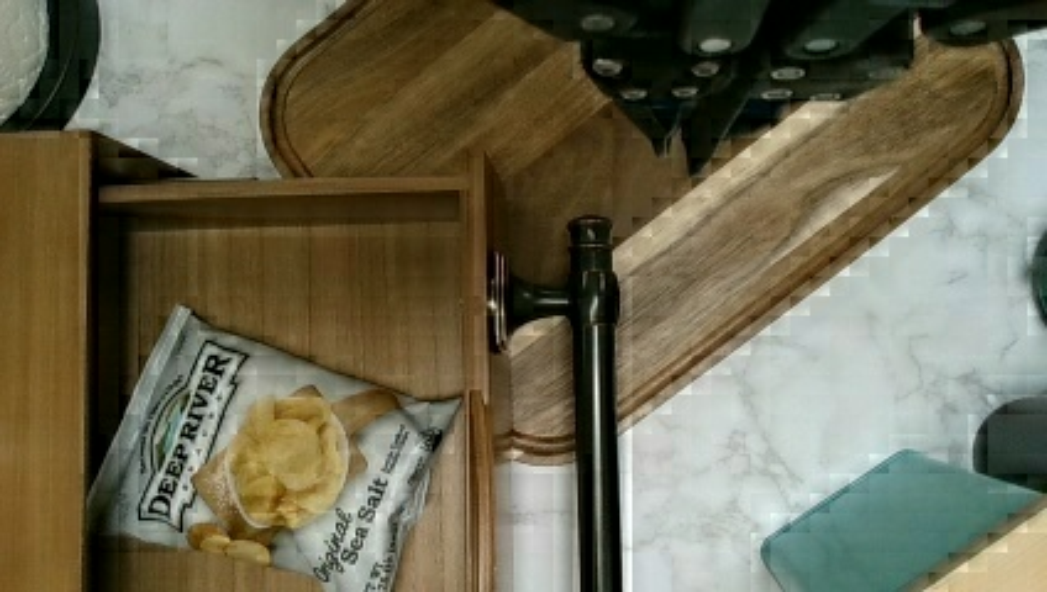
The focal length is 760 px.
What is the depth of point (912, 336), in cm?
44.9
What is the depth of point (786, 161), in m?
0.449
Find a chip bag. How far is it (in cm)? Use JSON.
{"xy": [267, 462], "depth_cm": 40.1}
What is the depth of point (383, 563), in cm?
39.6
